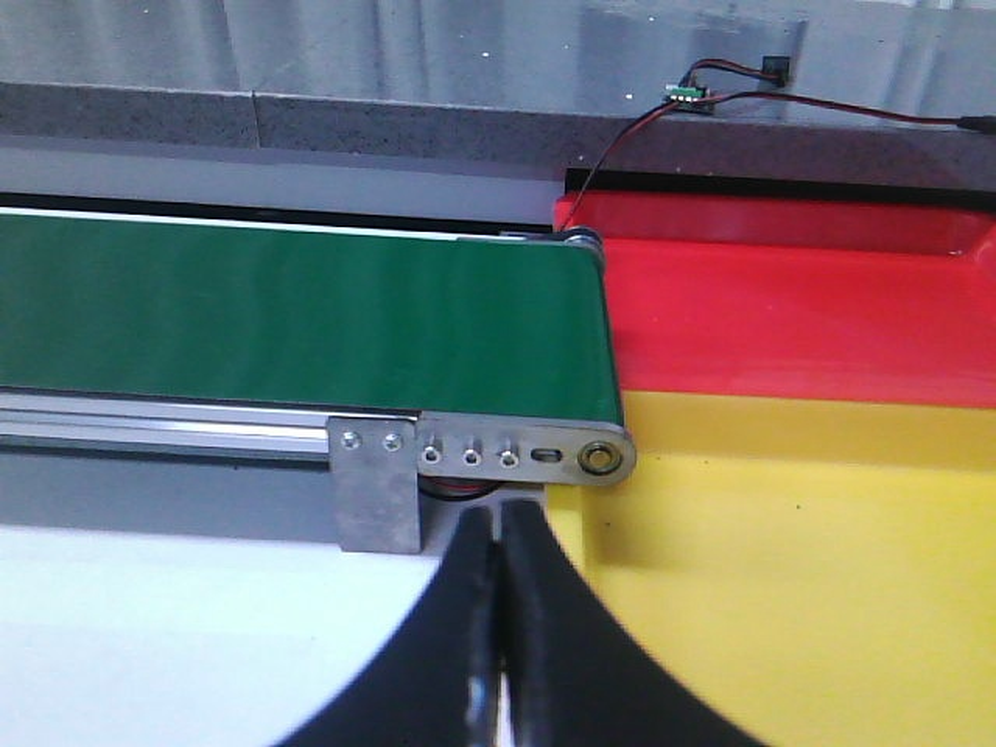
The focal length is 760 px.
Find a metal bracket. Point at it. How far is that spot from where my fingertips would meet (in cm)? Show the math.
Where the fingertips would meet: at (508, 564), depth ≈ 11.7 cm
Metal bracket: at (371, 450), depth ≈ 29.1 cm
Forward = object depth - fingertip depth = 29.1 - 11.7 = 17.4 cm
Right of the fingertips ≈ -5.1 cm
Down from the fingertips ≈ 0.4 cm
Straight-line distance = √(forward² + right² + down²) = √(17.4² + (-5.1)² + 0.4²) = 18.1 cm
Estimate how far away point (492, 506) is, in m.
0.34
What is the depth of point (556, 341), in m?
0.33
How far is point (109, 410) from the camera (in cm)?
29.5
